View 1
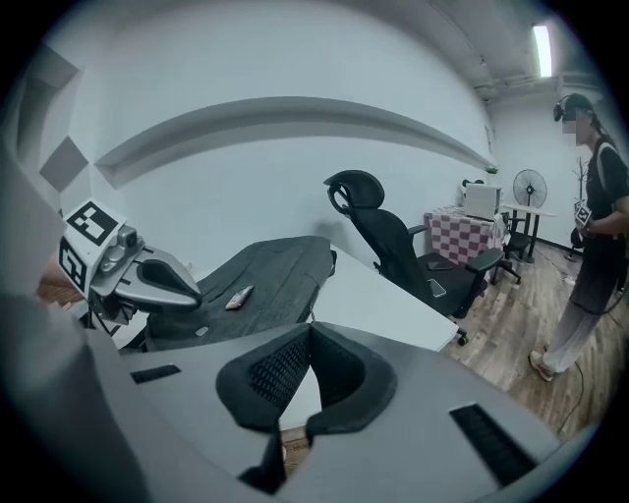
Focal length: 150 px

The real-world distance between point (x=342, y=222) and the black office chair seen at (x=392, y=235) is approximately 54 cm.
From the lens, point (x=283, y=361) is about 7 cm away.
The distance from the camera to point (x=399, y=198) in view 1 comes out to 105 cm.
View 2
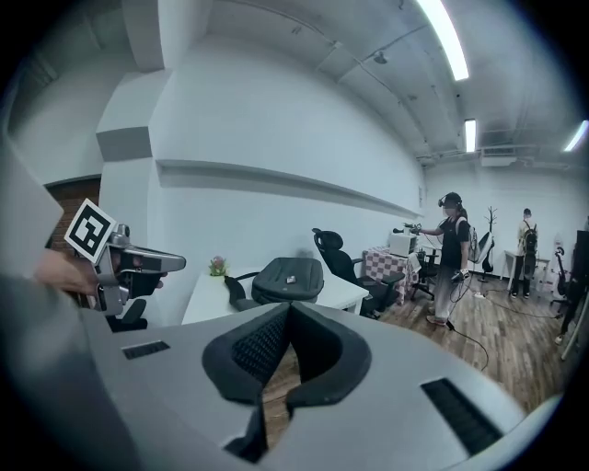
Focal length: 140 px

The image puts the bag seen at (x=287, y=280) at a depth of 68 cm.
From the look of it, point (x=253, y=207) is 110 cm from the camera.
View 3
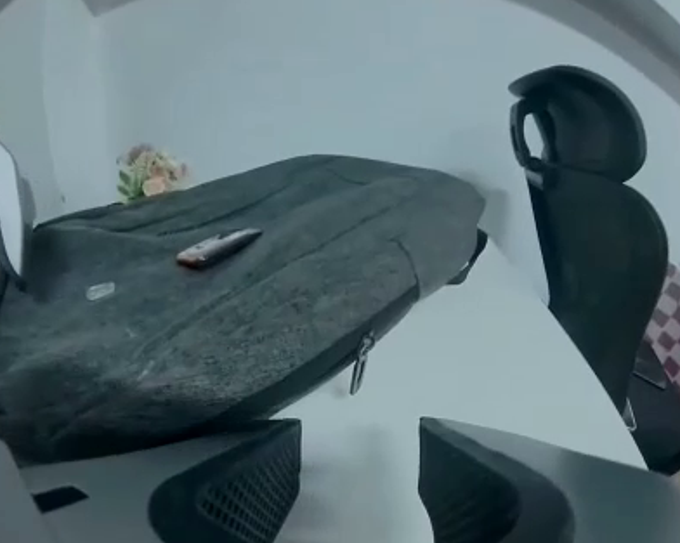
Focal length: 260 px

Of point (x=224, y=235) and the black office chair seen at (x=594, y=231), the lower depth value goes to point (x=224, y=235).
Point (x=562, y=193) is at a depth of 33 cm.
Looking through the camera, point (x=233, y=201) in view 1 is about 70 cm away.
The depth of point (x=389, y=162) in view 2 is 196 cm.
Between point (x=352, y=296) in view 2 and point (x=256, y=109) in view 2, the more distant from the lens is point (x=256, y=109) in view 2.
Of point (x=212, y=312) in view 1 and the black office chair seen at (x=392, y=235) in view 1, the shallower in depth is point (x=212, y=312) in view 1.
